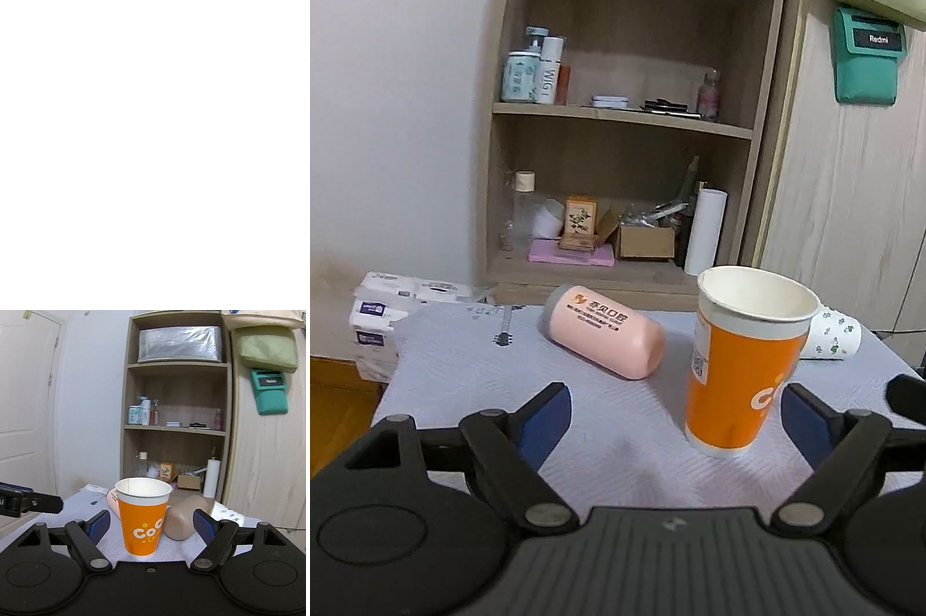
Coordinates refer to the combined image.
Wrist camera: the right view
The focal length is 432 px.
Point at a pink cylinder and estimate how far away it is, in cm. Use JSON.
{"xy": [606, 332], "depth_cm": 38.2}
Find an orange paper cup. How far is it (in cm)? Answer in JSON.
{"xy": [744, 364], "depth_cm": 27.7}
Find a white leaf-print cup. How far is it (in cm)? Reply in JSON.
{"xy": [834, 338], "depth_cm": 45.9}
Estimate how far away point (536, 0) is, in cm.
77.6
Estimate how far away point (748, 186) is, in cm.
77.7
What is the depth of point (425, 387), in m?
0.33
